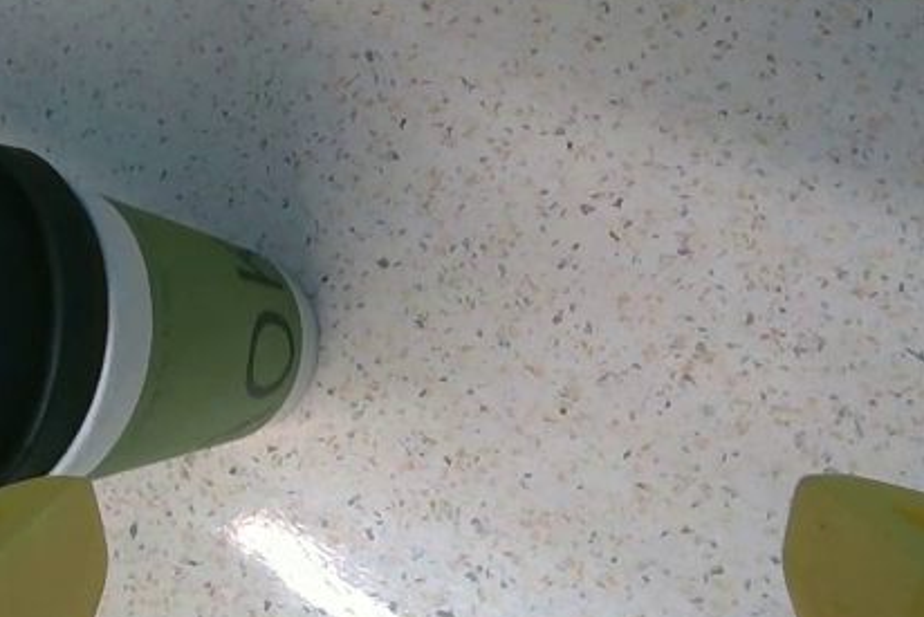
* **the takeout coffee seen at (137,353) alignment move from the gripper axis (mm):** 69 left, then 51 down
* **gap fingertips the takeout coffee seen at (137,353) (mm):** 129
